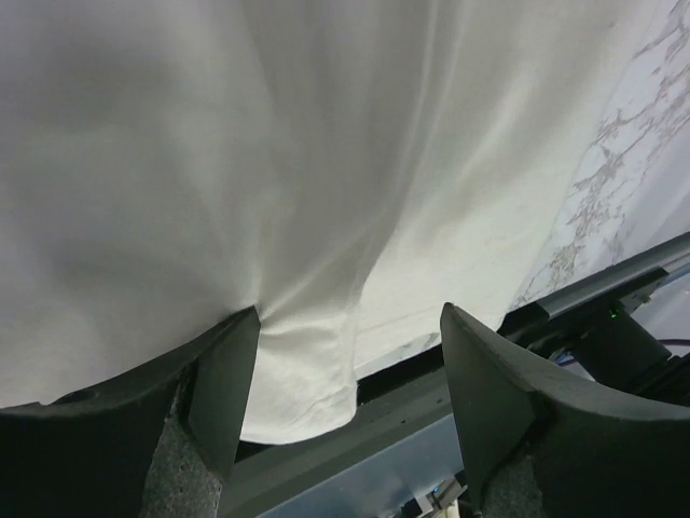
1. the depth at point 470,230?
18.2 cm
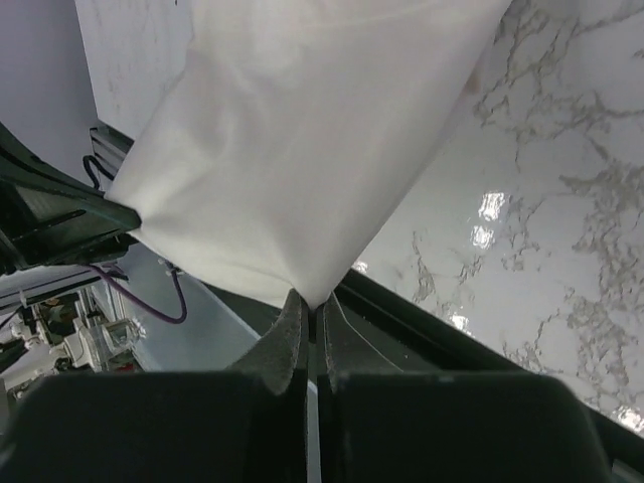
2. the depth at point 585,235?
18.6 cm
